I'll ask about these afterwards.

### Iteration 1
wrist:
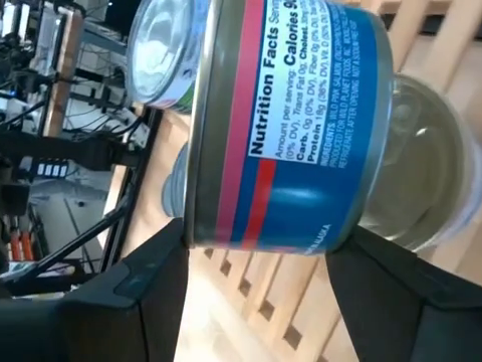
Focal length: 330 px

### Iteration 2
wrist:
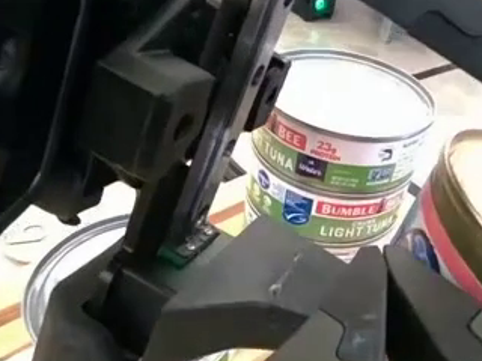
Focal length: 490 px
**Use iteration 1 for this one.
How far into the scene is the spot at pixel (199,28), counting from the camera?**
179 mm.

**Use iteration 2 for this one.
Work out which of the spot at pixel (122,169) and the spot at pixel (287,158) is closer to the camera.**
The spot at pixel (122,169).

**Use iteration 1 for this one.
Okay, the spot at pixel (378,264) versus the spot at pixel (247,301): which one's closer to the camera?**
The spot at pixel (378,264).

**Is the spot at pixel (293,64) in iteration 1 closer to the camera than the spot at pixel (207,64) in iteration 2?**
Yes.

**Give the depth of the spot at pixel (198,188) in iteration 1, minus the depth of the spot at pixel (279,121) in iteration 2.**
-131 mm.

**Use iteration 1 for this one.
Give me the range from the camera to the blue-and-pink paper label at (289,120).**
74 mm.

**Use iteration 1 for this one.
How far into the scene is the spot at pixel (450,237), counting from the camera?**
160 mm.

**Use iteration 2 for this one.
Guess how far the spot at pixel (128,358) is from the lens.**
136 mm.

